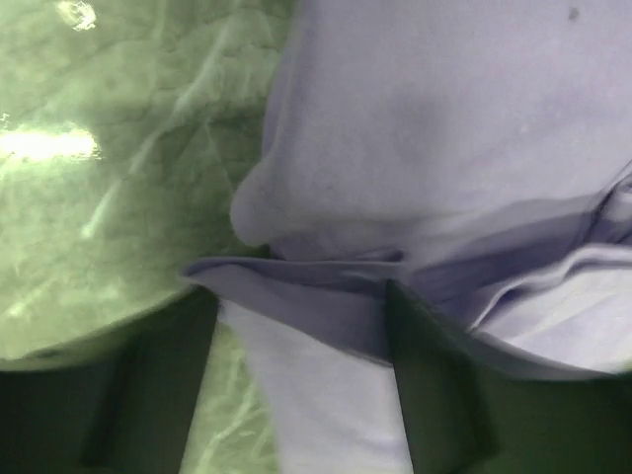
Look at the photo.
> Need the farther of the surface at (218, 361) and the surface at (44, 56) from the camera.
The surface at (218, 361).
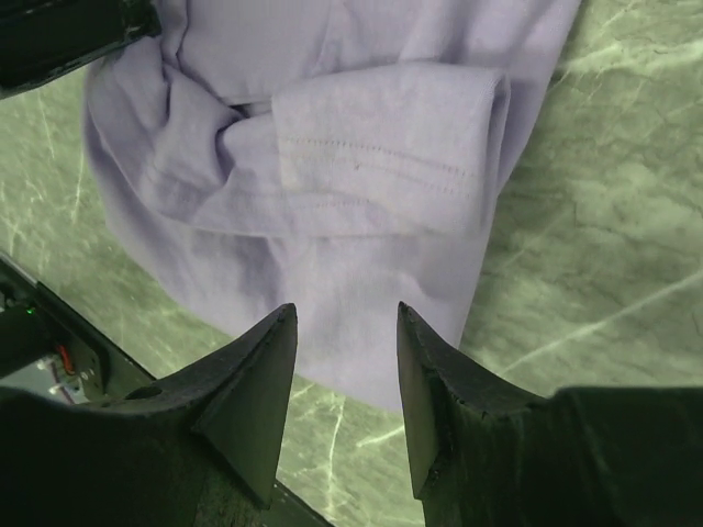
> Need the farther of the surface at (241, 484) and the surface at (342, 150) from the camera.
The surface at (342, 150).
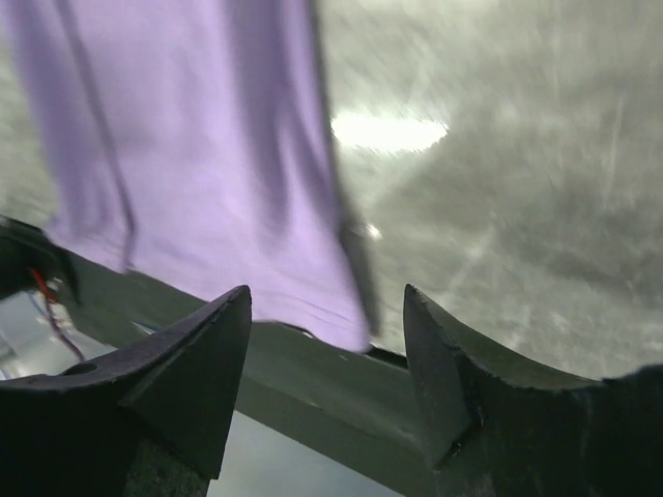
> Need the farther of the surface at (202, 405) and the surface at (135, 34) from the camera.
The surface at (135, 34).
